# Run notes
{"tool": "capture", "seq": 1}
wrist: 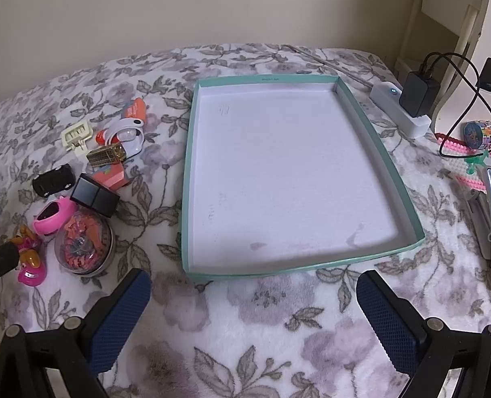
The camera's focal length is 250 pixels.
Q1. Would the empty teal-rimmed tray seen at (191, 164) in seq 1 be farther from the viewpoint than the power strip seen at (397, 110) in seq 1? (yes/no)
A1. No.

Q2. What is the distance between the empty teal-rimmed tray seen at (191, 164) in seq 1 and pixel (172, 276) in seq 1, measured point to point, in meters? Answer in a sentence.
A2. The segment joining the empty teal-rimmed tray seen at (191, 164) in seq 1 and pixel (172, 276) in seq 1 has a length of 0.123 m.

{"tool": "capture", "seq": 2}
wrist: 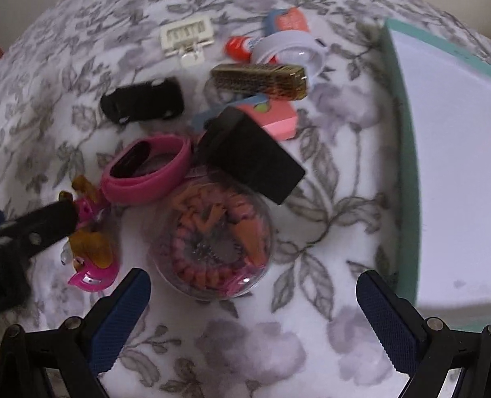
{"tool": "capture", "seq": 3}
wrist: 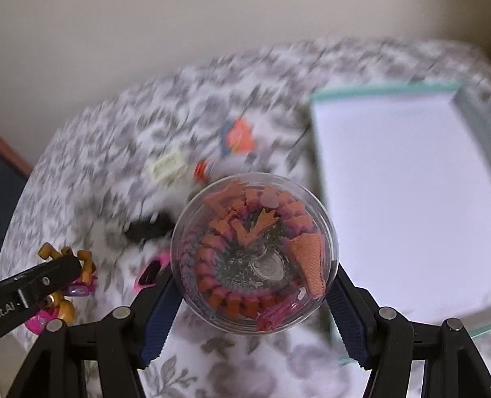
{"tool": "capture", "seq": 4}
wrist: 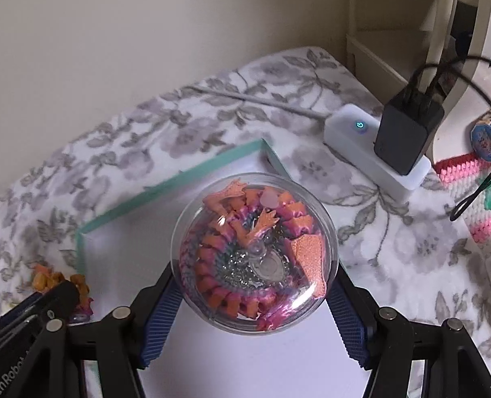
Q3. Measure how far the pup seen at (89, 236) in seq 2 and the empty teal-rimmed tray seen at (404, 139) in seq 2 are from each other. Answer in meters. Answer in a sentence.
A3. The distance of the pup seen at (89, 236) in seq 2 from the empty teal-rimmed tray seen at (404, 139) in seq 2 is about 0.219 m.

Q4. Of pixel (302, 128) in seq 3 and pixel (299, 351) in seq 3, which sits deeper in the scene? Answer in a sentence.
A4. Of pixel (302, 128) in seq 3 and pixel (299, 351) in seq 3, the more remote from the camera is pixel (302, 128) in seq 3.

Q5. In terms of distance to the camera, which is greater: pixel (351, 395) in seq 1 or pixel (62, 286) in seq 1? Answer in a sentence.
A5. Comparing pixel (351, 395) in seq 1 with pixel (62, 286) in seq 1, the object at greater depth is pixel (62, 286) in seq 1.

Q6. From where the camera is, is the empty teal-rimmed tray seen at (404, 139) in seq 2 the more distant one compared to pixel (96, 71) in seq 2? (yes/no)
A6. No.

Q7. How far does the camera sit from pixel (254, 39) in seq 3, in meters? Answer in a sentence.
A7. Measured from the camera, pixel (254, 39) in seq 3 is 0.440 m away.

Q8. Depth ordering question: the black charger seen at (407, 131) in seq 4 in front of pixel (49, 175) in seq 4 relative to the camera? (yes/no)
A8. Yes.

